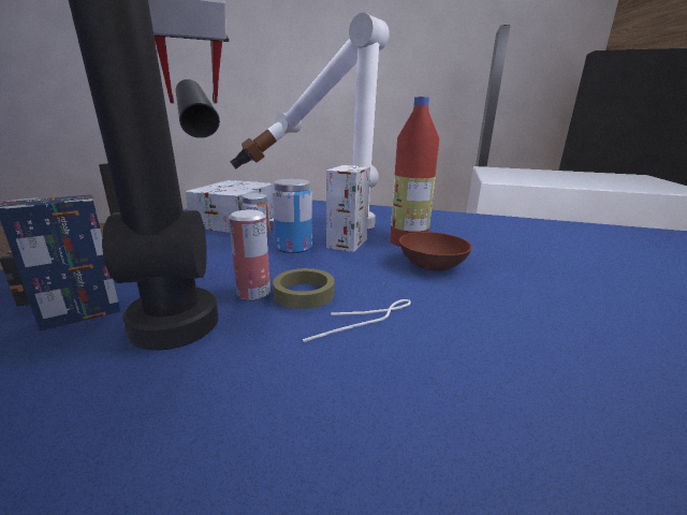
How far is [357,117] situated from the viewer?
81.6cm

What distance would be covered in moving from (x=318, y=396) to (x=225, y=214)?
1.983 feet

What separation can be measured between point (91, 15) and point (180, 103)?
1.200 ft

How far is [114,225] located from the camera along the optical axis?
389mm

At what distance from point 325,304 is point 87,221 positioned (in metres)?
0.337

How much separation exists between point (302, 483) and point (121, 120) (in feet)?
1.208

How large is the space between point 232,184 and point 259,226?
517 millimetres

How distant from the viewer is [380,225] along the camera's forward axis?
0.943 m

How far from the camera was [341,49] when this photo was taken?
0.824 metres

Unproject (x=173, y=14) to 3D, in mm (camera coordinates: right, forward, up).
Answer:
(-268, 548, 382)

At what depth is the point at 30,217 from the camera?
0.416m

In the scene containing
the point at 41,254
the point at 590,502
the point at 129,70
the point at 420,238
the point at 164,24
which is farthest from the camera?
the point at 420,238

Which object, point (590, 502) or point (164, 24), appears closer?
point (590, 502)

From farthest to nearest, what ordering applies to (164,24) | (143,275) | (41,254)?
1. (164,24)
2. (41,254)
3. (143,275)

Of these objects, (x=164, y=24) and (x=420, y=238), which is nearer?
(x=164, y=24)

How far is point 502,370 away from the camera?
403mm

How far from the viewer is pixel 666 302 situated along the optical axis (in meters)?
0.567

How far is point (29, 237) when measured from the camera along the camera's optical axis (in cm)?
42.1

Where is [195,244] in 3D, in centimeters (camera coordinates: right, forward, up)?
(-17.6, 41.6, 1.6)

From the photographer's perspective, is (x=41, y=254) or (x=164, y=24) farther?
(x=164, y=24)

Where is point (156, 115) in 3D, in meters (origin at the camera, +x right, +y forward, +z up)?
(-0.192, 0.357, 0.146)

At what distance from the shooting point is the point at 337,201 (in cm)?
72.4

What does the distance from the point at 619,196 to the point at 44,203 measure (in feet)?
5.407
